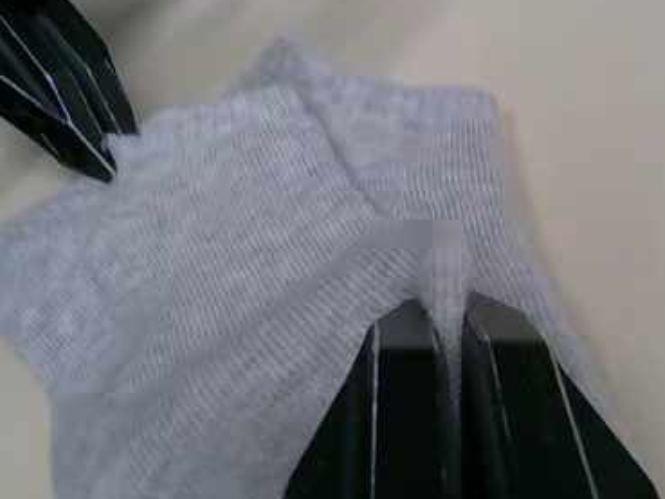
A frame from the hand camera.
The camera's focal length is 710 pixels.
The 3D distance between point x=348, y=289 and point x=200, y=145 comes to 6.7 centimeters.
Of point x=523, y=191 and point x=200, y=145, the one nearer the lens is point x=523, y=191.
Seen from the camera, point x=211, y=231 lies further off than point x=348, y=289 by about 2.9 centimeters.
